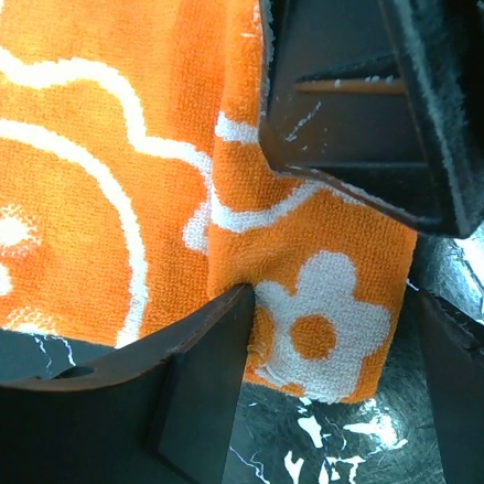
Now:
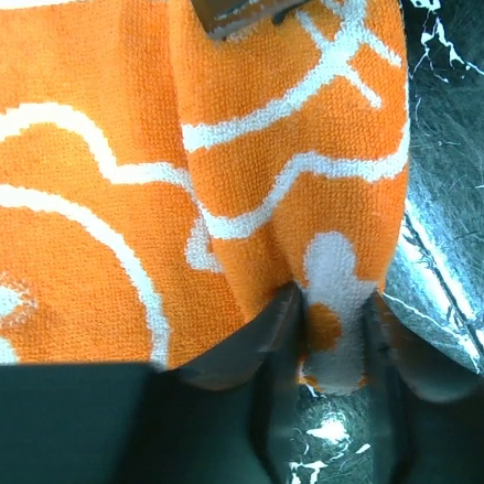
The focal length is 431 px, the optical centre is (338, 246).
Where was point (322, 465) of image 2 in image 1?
[360, 460]
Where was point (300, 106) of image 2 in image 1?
hidden
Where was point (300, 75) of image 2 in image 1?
hidden
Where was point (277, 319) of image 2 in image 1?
on the gripper
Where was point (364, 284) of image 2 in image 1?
moved
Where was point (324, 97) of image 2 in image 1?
hidden
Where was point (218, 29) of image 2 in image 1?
moved
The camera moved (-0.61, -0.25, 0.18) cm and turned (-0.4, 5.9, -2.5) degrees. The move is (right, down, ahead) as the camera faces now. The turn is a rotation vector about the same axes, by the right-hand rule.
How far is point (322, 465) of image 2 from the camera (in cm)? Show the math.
In image 1: (360, 460)
Lens distortion: small
Without the rotation = (360, 460) rotated by (0.4, -5.9, 2.5) degrees = (306, 456)
Disparity in x = 306 - 322 = -16 px
Pixels from centre = 306 - 338 = -32 px
Depth = (focal length * move right - pixels from centre * move ahead) / disparity = (431 * (-0.61) - (-32) * 0.18) / (-16) = (-262.91 - (-5.76)) / (-16) = -257.15 / (-16) = 16.1 cm
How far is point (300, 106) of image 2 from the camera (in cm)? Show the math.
In image 1: hidden, so can't triangulate
Estimated depth ~ 12.7 cm
